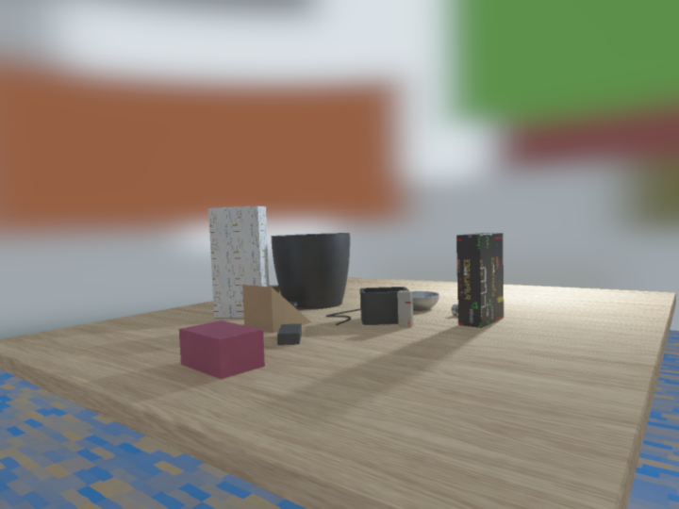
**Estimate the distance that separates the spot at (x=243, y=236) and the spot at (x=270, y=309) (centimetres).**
21.7 centimeters

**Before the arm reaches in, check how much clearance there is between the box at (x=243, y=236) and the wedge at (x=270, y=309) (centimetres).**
4.4 centimeters

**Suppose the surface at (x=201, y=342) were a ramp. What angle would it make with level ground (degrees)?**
90°

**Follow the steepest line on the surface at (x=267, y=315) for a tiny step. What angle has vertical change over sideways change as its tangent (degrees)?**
90°

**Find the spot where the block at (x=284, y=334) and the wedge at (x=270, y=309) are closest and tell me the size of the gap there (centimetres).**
2.4 centimeters

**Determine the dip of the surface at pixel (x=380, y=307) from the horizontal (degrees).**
90°

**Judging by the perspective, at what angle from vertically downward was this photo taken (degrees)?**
86°

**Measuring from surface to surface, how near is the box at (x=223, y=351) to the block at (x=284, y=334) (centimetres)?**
8.5 centimeters

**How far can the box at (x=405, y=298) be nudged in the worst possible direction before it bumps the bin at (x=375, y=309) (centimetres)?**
1.1 centimeters

